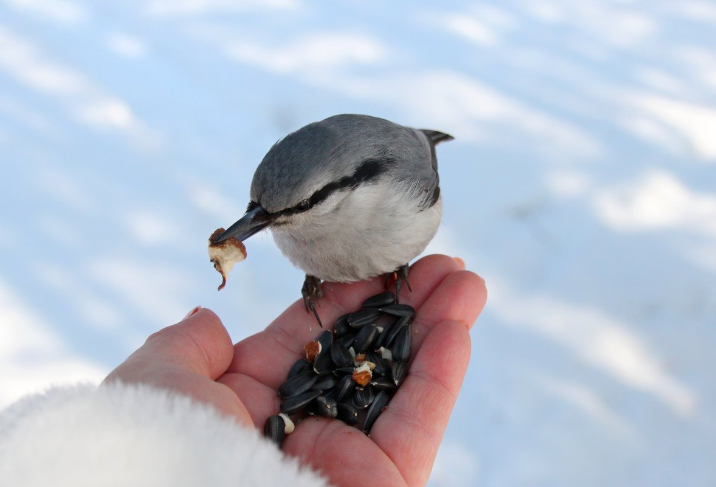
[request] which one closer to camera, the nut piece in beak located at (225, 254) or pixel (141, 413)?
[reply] Pixel (141, 413).
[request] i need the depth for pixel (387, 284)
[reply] 9.7 inches.
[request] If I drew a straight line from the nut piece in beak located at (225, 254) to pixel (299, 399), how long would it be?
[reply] 1.7 inches.
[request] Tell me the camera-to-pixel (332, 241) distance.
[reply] 8.5 inches.
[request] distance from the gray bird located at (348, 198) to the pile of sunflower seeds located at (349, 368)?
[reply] 1.9 inches.
